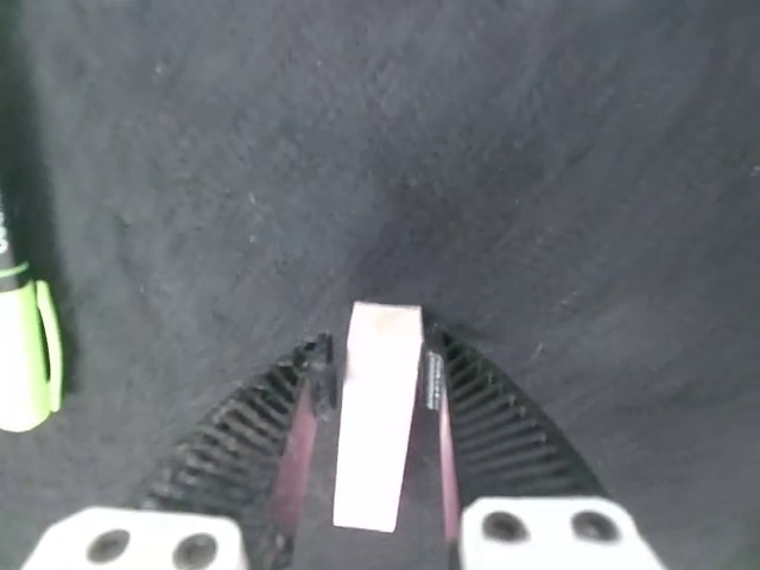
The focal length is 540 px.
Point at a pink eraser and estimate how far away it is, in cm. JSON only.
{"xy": [384, 333], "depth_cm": 11.5}
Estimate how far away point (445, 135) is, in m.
0.106
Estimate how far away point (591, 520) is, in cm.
7.7
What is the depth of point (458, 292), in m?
0.121
